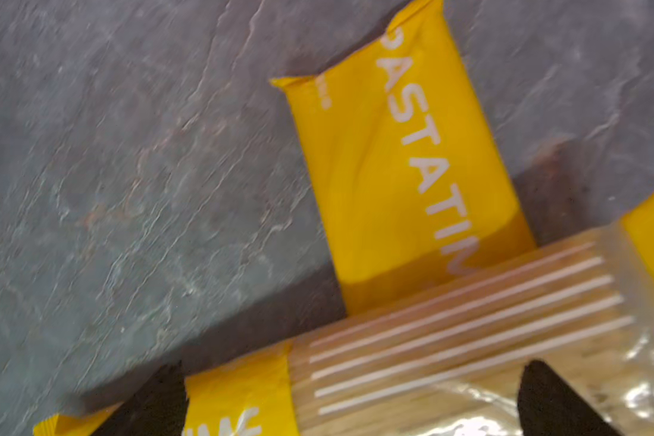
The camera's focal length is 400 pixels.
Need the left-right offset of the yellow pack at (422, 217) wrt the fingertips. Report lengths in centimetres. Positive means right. 3.3
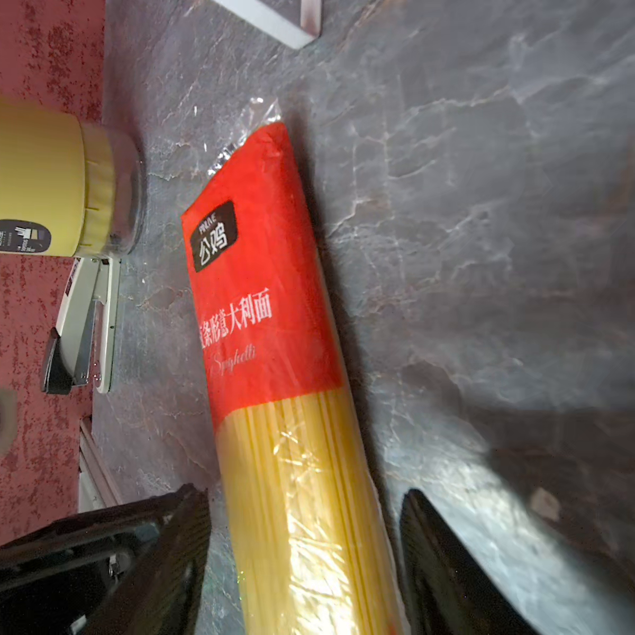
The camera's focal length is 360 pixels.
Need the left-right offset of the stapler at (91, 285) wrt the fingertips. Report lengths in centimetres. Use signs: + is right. -20.1
